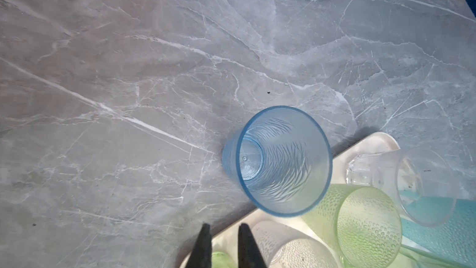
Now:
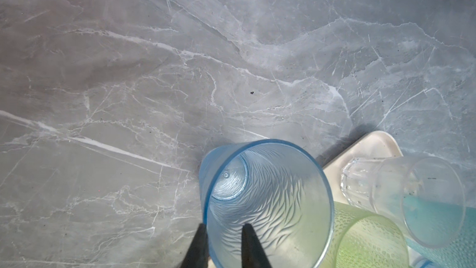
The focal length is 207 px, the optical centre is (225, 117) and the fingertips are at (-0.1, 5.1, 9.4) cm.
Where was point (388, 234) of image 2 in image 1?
[385, 210]
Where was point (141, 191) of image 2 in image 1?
[174, 165]
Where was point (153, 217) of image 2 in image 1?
[182, 188]
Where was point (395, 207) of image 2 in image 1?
[393, 195]
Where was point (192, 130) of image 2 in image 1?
[218, 119]
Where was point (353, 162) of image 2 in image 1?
[358, 158]
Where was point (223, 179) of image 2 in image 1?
[242, 162]
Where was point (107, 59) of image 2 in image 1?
[155, 59]
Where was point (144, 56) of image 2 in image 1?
[183, 58]
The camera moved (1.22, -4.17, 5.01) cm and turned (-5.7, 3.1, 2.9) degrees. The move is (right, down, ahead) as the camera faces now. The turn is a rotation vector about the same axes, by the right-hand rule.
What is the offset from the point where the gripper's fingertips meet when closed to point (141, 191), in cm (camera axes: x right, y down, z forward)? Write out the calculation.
In image 1: (174, 165)
Lens distortion: small
Without the rotation = (174, 165) rotated by (5.7, -3.1, -2.9) degrees = (165, 147)
Parallax in y = 147 - 191 = -44 px
Pixels from centre = 147 - 117 = 30 px
Depth = (focal length * move down - pixels from centre * move ahead) / parallax = (207 * (-4.17) - 30 * 5.01) / (-44) = (-863.19 - 150.3) / (-44) = -1013.49 / (-44) = 23.0 cm
Right of the camera ≈ -9.3 cm
Down from the camera ≈ 7.6 cm
Offset = (right, down, depth) - fingertips = (-9.3, 7.6, 23.0) - (-0.1, 5.1, 9.4) = (-9.2, 2.5, 13.6) cm
Between the fingers? no
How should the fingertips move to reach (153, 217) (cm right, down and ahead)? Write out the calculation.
In image 1: (182, 188)
Lens distortion: small
Without the rotation = (182, 188) rotated by (5.7, -3.1, -2.9) degrees = (175, 169)
Parallax in y = 169 - 217 = -48 px
Pixels from centre = 169 - 117 = 52 px
Depth = (focal length * move down - pixels from centre * move ahead) / parallax = (207 * (-4.17) - 52 * 5.01) / (-48) = (-863.19 - 260.52) / (-48) = -1123.71 / (-48) = 23.4 cm
Right of the camera ≈ -8.1 cm
Down from the camera ≈ 10.4 cm
Offset = (right, down, depth) - fingertips = (-8.1, 10.4, 23.4) - (-0.1, 5.1, 9.4) = (-8.0, 5.3, 14.0) cm
Between the fingers? no
